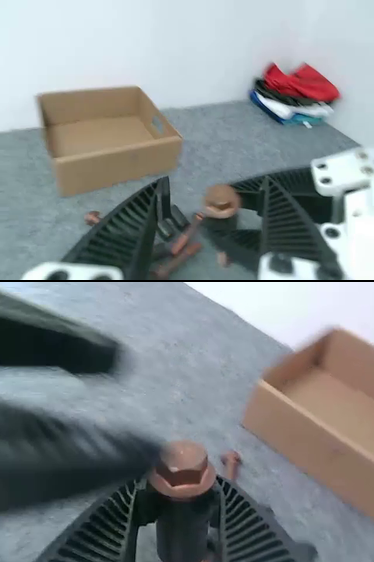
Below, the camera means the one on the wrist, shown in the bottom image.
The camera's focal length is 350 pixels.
### Distance, the spot at (349, 485) to the bolt at (181, 467) (millimetres)? Format: JSON
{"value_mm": 286}

### i need the depth for the bolt at (181, 467)
Use millimetres. Format: JSON
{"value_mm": 107}

### What distance separates the spot at (372, 490) from the spot at (254, 456) (millimetres)? Format: JSON
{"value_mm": 117}

### depth check: the spot at (266, 407) beyond the spot at (17, 546)? Format: JSON
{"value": true}

### What's the distance between the spot at (266, 407) and the spot at (75, 351) (millimetres)? Format: JSON
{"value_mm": 279}

### In terms of depth, which comes first from the camera: the spot at (159, 438) or the spot at (372, 490)? Format: JSON
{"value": "spot at (372, 490)"}

### Where along the depth axis is the spot at (349, 485), counting from the camera (millimetres)? Format: JSON
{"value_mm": 339}

